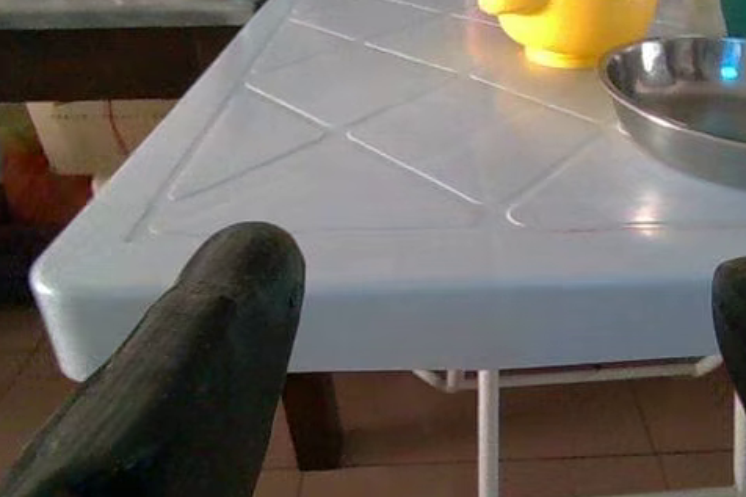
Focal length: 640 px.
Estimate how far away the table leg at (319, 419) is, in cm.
91.4
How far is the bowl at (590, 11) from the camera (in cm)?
40.7
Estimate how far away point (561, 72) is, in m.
0.41
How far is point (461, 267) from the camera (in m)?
0.23
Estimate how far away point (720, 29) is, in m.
0.44
